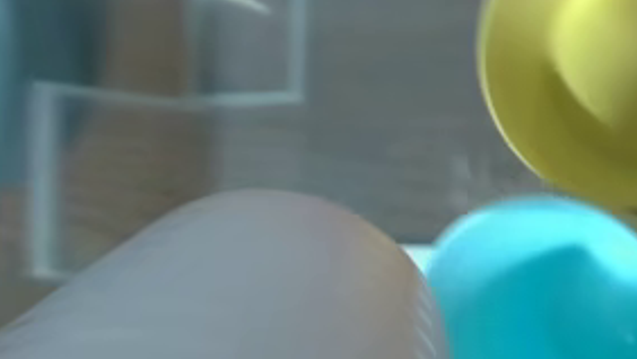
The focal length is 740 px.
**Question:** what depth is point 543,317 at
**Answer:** 24.4 centimetres.

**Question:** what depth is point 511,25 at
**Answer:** 28.0 centimetres.

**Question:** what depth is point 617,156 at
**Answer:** 28.2 centimetres.

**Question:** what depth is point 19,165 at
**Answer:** 35.1 centimetres.

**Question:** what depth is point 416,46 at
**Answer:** 36.7 centimetres.

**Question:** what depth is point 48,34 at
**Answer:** 36.7 centimetres.

